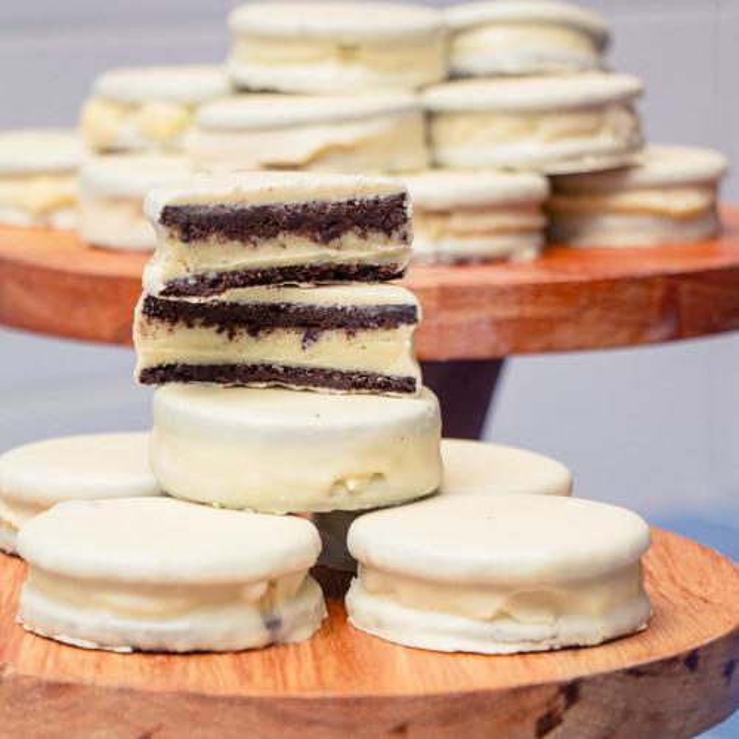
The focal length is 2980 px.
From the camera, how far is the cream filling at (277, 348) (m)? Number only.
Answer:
0.711
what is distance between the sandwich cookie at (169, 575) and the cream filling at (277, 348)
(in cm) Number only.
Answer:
8.9
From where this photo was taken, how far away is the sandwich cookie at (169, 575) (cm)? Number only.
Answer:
64.0
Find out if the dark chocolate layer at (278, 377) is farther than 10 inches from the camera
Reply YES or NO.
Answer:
YES
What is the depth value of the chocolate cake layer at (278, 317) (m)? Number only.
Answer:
0.710
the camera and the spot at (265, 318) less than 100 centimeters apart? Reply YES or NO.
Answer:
YES
